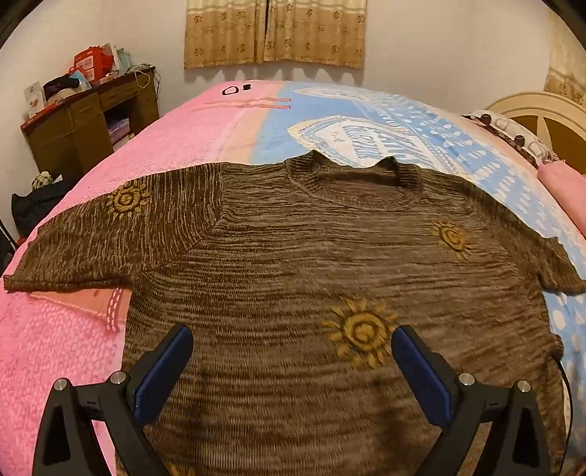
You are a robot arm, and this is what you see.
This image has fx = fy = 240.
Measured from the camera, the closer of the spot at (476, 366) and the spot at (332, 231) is the spot at (476, 366).
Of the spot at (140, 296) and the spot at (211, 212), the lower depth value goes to the spot at (140, 296).
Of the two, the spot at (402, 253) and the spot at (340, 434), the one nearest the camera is the spot at (340, 434).
